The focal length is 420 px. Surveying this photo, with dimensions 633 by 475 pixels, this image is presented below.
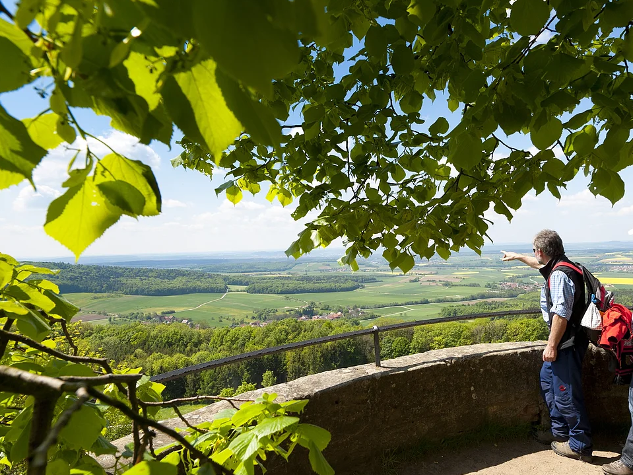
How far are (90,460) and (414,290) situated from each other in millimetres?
49303

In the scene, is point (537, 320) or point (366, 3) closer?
point (366, 3)

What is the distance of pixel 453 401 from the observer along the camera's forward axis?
4.36m

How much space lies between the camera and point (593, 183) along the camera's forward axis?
1.96 m

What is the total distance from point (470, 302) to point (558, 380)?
29647 mm

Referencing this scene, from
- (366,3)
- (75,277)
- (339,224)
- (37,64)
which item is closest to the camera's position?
(37,64)

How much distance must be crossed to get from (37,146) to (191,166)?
517 cm

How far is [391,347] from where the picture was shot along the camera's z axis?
16.0 ft

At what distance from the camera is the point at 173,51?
750mm

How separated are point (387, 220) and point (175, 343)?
27.3ft

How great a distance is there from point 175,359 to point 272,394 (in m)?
8.01

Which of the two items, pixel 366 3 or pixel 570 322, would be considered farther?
pixel 570 322

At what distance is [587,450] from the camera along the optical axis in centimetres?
380

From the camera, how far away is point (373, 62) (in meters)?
2.77

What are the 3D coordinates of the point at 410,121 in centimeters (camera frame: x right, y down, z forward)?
(79, -94, 339)

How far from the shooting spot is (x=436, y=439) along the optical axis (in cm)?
428

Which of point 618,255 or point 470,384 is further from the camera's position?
point 618,255

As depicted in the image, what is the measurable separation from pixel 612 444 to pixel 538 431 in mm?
826

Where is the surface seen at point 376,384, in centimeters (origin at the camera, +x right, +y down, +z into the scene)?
(63, 148, 406)

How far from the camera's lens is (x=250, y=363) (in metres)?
4.17

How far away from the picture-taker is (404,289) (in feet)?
166

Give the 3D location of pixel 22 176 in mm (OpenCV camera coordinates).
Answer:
(-465, -94, 781)

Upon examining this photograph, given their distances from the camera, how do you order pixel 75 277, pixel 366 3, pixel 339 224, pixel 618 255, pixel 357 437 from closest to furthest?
pixel 366 3
pixel 339 224
pixel 357 437
pixel 75 277
pixel 618 255
